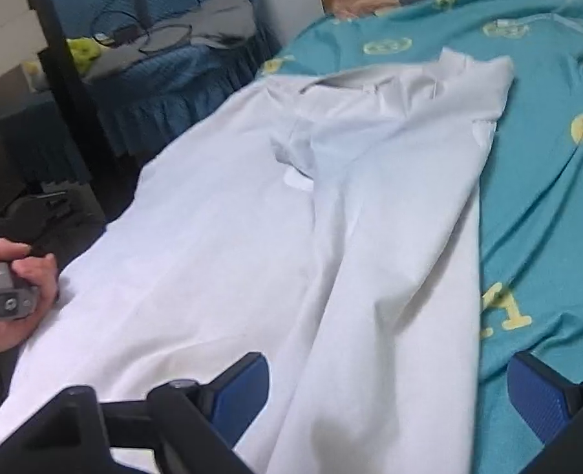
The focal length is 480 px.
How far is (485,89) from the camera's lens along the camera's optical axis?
0.440m

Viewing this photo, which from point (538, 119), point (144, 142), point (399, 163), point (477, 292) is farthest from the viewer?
point (144, 142)

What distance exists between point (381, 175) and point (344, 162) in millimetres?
54

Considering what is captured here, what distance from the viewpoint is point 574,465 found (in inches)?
2.18

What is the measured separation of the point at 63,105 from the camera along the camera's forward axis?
820 mm

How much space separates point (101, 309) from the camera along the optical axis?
1.174 ft

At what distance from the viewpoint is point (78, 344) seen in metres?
0.331

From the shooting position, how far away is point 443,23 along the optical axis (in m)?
0.714

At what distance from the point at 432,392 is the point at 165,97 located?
1.008 m

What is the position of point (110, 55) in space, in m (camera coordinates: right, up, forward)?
(-0.479, 0.452, 1.108)

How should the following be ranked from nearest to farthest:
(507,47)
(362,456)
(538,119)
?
(362,456), (538,119), (507,47)

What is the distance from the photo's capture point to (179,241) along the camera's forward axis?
0.397 m

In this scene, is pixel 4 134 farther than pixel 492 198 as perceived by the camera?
Yes

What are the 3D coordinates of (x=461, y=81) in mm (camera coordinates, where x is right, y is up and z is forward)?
(172, 165, 462)

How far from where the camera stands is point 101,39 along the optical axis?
122.9cm

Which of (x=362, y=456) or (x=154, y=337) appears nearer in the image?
(x=362, y=456)

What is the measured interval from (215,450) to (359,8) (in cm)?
94.2

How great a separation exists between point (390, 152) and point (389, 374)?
0.664 ft

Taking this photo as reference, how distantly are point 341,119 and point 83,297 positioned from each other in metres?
0.285

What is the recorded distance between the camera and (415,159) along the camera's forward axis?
14.07 inches

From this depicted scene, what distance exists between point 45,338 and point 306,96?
0.371 metres

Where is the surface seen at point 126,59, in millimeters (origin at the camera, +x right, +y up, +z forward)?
(-409, 416, 1051)

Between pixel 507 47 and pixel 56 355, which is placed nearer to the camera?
pixel 56 355
